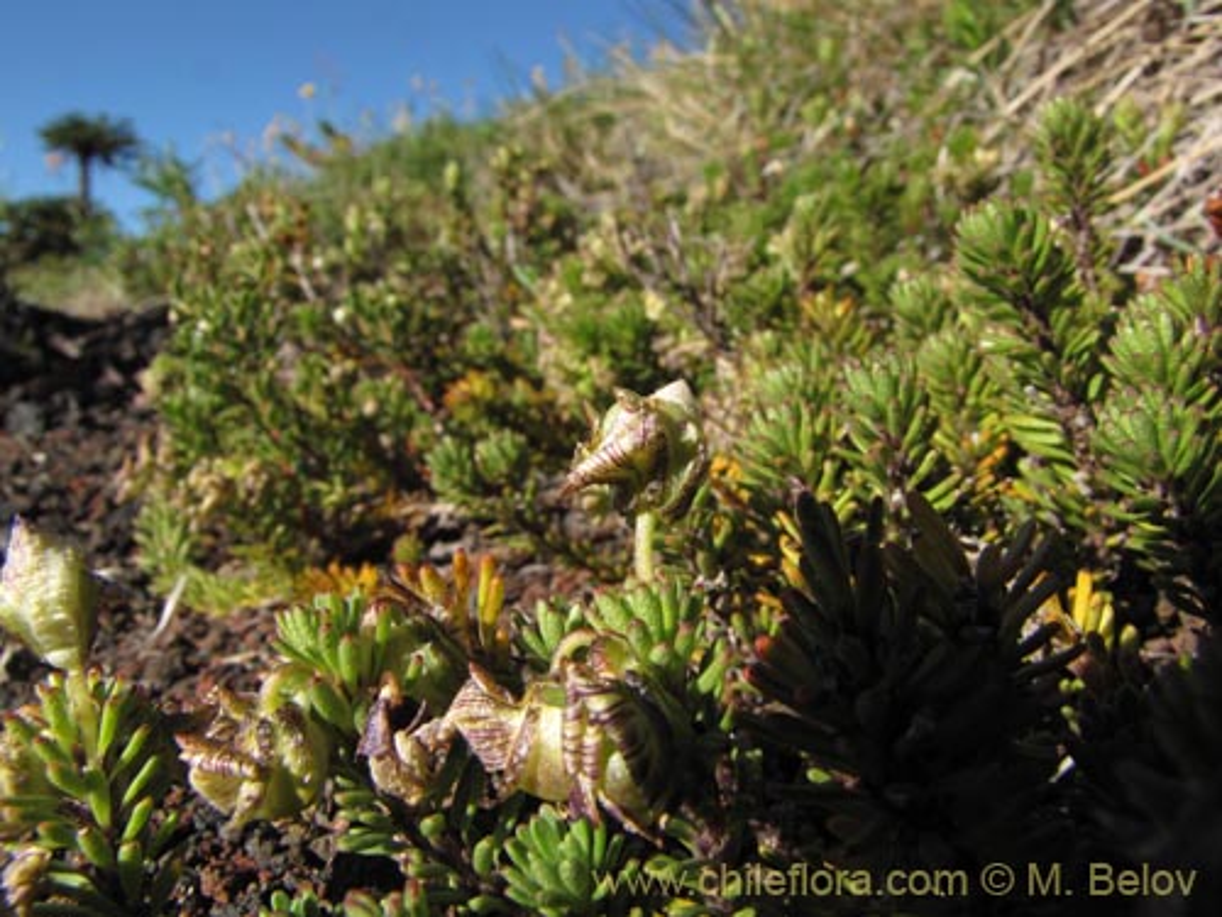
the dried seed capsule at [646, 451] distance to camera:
16 centimetres
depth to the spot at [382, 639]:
16 centimetres
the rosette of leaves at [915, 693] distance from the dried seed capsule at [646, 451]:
4 centimetres
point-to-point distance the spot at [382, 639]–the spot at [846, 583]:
6 centimetres
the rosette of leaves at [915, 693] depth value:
14 centimetres
